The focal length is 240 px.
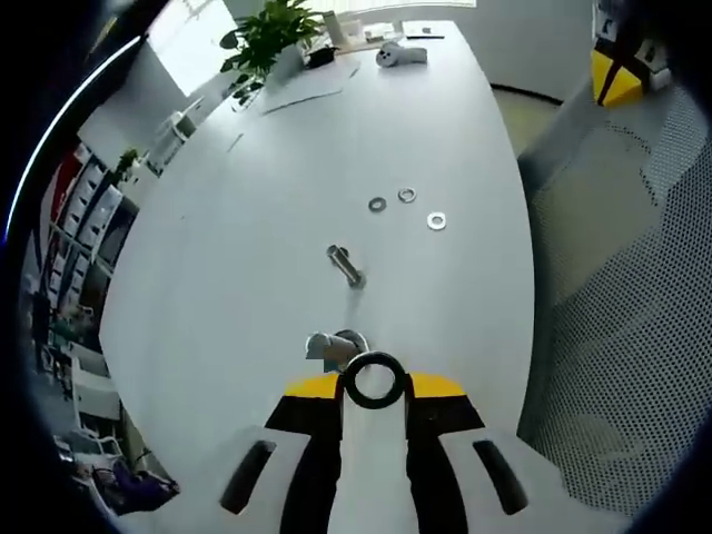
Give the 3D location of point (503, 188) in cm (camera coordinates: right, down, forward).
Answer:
(14.7, -9.0, 21.9)

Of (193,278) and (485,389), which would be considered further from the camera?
(193,278)

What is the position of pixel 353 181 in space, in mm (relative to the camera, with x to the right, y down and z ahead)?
(-20, -108, 273)

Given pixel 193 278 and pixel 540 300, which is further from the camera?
pixel 193 278

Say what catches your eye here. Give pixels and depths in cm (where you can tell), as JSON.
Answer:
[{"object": "dark washer", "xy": [374, 379], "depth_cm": 18.1}, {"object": "thinner bolt", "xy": [346, 265], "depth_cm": 18.4}, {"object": "white table", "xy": [278, 200], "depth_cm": 29.6}, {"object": "large stud", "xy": [330, 346], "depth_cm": 13.7}, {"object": "potted plant", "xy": [270, 33]}]

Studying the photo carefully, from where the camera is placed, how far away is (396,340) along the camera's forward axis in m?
0.19

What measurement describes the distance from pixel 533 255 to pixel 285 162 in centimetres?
36.6

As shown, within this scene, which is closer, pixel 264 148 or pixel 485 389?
pixel 485 389

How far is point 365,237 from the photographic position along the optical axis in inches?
9.30

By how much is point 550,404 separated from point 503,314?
98 mm

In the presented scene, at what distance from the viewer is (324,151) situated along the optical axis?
1.037 feet

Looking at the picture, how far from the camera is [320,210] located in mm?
267

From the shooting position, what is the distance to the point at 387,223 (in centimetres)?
23.6

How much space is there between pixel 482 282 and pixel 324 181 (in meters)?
0.22

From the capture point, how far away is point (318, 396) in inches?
3.16

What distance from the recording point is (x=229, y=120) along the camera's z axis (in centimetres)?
56.7

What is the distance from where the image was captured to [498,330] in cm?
17.0

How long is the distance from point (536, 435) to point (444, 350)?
0.418 feet
